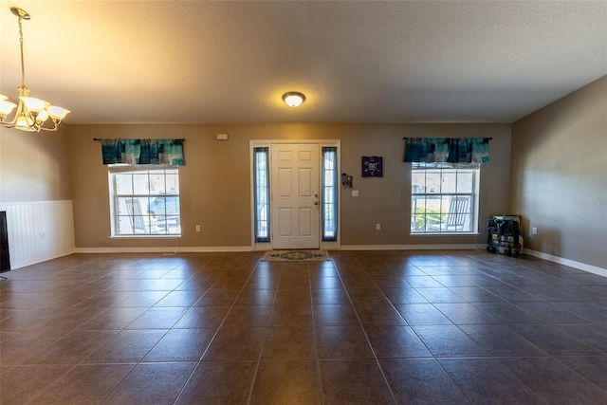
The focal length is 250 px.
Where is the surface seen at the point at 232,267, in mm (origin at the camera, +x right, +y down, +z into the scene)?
(-1035, 959, 3592)

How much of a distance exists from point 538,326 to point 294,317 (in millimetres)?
1975

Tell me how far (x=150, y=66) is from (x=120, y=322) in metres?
2.68

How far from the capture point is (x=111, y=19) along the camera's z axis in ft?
7.06

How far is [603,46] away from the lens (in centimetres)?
260

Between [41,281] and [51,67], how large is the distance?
255 cm

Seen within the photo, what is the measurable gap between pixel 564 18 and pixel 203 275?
4.68 meters

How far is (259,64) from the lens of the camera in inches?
111

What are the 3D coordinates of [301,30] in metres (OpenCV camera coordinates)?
(-0.02, -1.62, 2.32)

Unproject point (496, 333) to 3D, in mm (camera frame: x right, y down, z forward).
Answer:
(1488, 1009, 1890)

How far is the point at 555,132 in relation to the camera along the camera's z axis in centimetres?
377

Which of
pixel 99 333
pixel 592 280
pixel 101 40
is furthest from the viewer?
pixel 592 280

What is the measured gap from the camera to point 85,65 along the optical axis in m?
2.76

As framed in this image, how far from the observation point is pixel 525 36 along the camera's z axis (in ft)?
7.93

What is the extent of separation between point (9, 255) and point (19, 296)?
142 cm

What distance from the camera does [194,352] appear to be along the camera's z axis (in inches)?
66.6

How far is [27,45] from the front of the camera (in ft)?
7.91

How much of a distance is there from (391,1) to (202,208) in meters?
4.05

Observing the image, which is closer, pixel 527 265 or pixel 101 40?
pixel 101 40

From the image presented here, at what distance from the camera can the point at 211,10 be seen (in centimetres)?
211

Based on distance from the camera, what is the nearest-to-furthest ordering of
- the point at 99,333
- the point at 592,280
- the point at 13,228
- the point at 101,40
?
the point at 99,333, the point at 101,40, the point at 592,280, the point at 13,228

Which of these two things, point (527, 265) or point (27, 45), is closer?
point (27, 45)

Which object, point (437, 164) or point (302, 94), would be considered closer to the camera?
point (302, 94)
